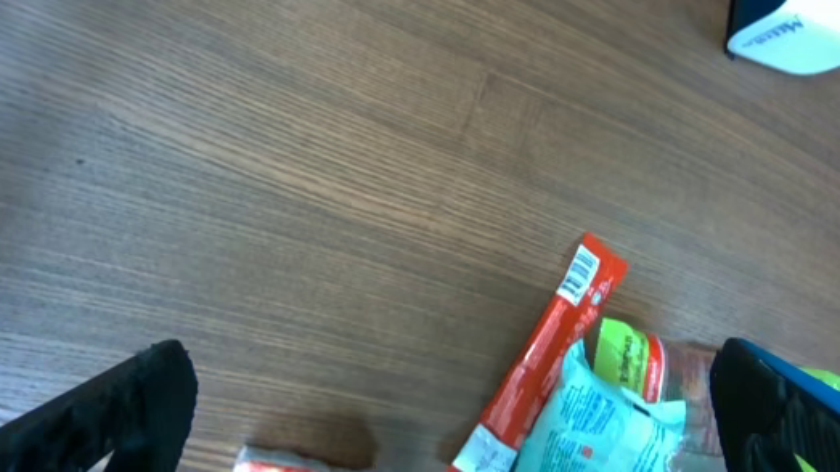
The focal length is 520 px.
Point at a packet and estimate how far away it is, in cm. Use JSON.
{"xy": [595, 272], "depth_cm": 30.7}
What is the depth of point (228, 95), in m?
0.246
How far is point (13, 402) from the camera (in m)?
0.214
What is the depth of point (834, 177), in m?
0.384
